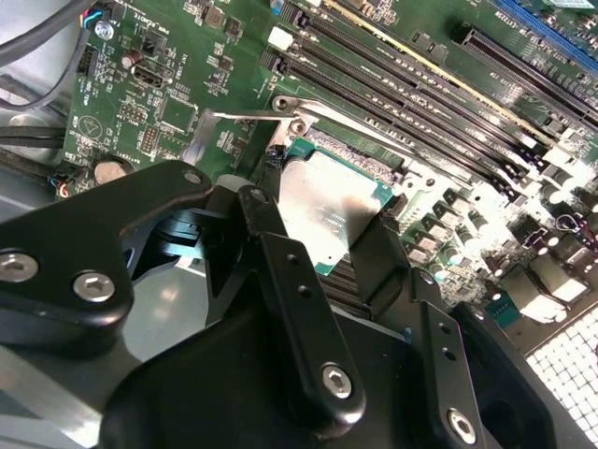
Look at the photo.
d(the spot at pixel (525, 157), the cpu at (329, 207)):
118 mm
the spot at pixel (563, 22) z-depth:
139 mm
